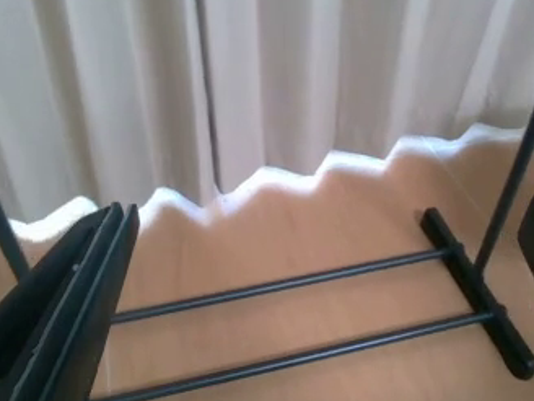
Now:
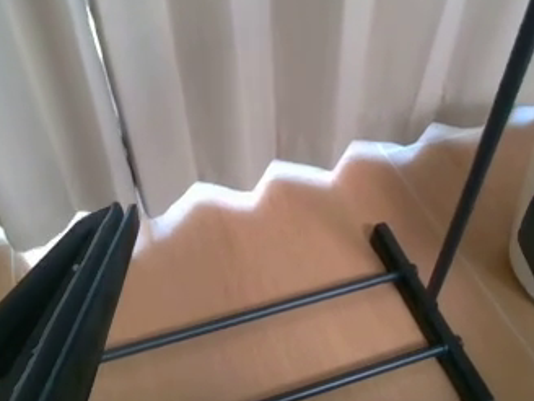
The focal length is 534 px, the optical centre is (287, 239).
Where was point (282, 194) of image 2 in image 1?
[338, 181]
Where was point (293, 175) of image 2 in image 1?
[349, 164]
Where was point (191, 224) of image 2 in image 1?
[256, 202]
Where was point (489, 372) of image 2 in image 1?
[529, 340]
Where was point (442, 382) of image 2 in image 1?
[486, 344]
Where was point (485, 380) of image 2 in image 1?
[526, 346]
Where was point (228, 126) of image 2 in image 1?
[296, 112]
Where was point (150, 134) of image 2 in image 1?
[229, 114]
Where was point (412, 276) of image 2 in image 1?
[460, 253]
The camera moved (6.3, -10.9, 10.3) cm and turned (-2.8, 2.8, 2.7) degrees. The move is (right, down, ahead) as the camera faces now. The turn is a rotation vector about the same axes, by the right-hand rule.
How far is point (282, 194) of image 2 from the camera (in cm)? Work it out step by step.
In image 1: (338, 181)
Lens distortion: small
With the camera's turn undone = (338, 181) rotated by (2.8, -2.8, -2.7) degrees = (309, 153)
Disparity in y = 153 − 194 = -41 px
Pixels from centre = 153 − 239 = -86 px
Depth = (focal length × move down − pixels from centre × move ahead) / disparity = (534 × (-10.9) − (-86) × 10.3) / (-41) = (-5820.6 − (-885.8)) / (-41) = -4934.8 / (-41) = 120.4 cm
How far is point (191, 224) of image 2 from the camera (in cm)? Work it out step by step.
In image 1: (256, 202)
Lens distortion: small
With the camera's turn undone = (256, 202) rotated by (2.8, -2.8, -2.7) degrees = (227, 178)
Disparity in y = 178 − 224 = -46 px
Pixels from centre = 178 − 239 = -61 px
Depth = (focal length × move down − pixels from centre × move ahead) / disparity = (534 × (-10.9) − (-61) × 10.3) / (-46) = (-5820.6 − (-628.3)) / (-46) = -5192.3 / (-46) = 112.9 cm
